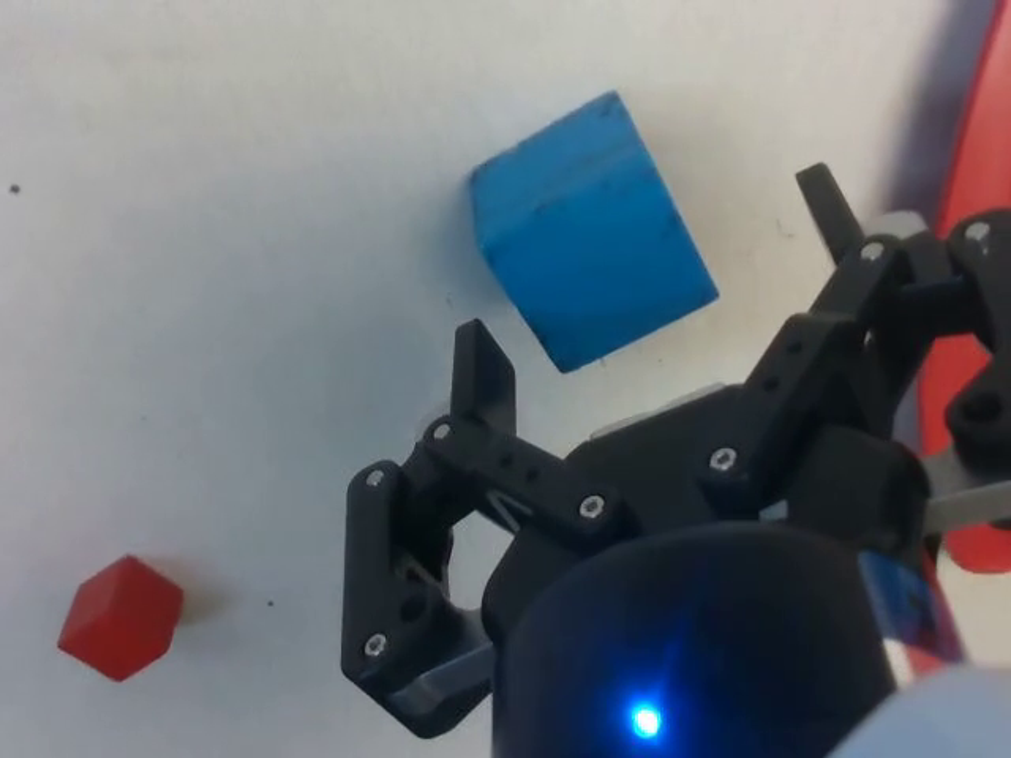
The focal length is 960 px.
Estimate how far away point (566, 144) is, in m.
0.26
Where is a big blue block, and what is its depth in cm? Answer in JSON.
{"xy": [585, 240], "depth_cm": 24.5}
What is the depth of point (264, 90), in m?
0.27
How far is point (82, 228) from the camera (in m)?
0.29
